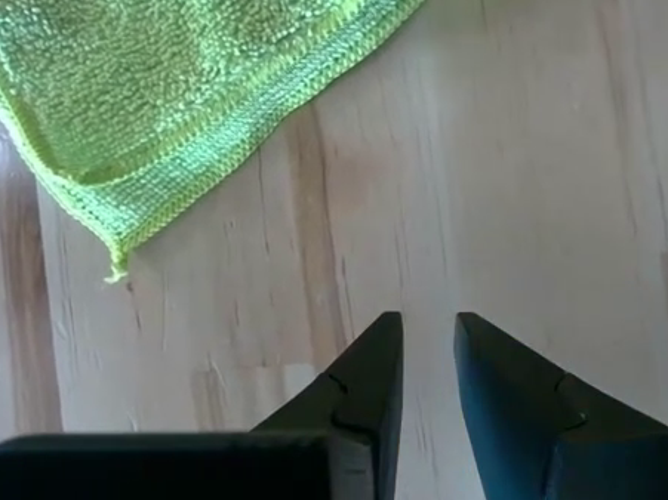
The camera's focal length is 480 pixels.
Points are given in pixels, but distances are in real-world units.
Distance (pixel (338, 36), pixel (73, 360)): 12.7 cm
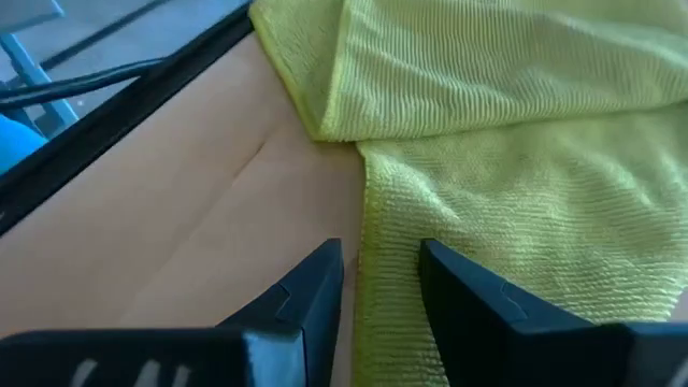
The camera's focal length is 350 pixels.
Distance (pixel (349, 267), pixel (275, 103)): 6.8 cm
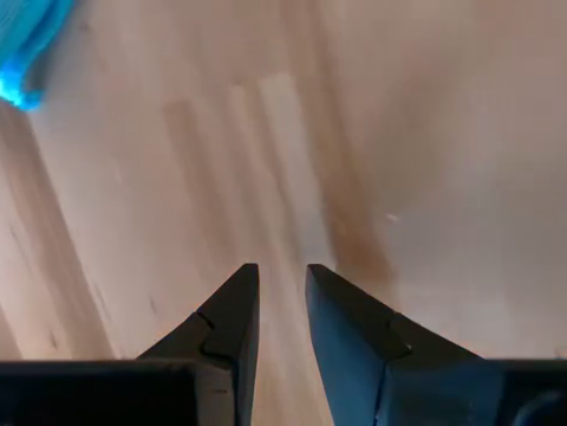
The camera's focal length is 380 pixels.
Distance (pixel (349, 324), pixel (116, 65)): 9.5 cm
